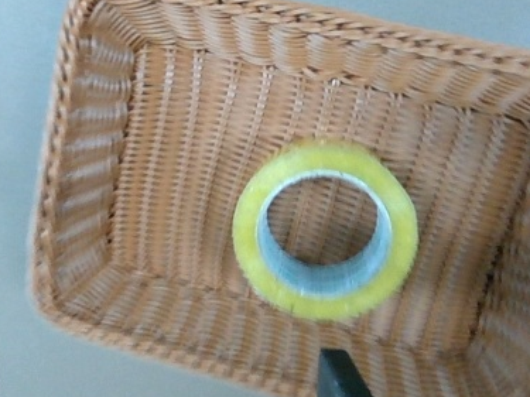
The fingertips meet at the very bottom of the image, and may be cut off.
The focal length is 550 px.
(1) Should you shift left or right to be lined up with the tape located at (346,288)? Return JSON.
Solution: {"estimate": "right"}
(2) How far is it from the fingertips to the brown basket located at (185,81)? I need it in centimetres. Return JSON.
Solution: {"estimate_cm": 25.9}
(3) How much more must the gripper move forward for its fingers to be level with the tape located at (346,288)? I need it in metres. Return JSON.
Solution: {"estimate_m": 0.180}
